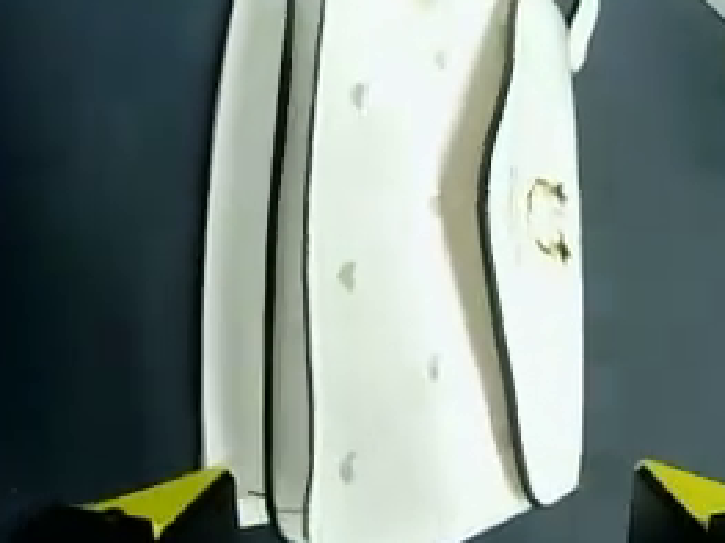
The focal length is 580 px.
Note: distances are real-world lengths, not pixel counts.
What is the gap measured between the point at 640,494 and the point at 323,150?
0.334ft

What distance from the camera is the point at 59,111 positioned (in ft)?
0.492

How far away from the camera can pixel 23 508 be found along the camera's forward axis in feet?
0.440

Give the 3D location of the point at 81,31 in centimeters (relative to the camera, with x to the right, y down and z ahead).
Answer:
(-8.8, -7.2, 15.4)

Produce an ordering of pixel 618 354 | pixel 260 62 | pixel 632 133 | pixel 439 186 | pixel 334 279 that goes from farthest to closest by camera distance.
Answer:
1. pixel 632 133
2. pixel 618 354
3. pixel 260 62
4. pixel 439 186
5. pixel 334 279

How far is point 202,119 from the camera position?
7.02 inches

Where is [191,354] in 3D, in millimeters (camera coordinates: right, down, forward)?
(-52, 25, 171)

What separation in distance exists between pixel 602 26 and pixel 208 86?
11.45 inches

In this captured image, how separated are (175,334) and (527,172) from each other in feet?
0.393

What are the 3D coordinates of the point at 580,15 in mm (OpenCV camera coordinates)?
(98, -119, 238)

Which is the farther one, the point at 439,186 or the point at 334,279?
the point at 439,186

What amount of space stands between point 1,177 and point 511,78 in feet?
0.515

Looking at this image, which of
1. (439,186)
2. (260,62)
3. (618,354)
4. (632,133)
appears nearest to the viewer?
(439,186)

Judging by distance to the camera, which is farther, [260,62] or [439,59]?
[260,62]

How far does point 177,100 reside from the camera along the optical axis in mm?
173

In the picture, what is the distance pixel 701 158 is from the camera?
44.2cm

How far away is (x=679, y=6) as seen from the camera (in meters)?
0.464

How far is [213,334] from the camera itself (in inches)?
6.80

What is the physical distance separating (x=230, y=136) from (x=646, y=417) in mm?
307

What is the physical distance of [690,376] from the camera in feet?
1.271

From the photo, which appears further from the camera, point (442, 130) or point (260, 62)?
point (260, 62)

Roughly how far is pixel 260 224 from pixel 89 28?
0.277 feet

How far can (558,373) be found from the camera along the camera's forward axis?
0.607 ft
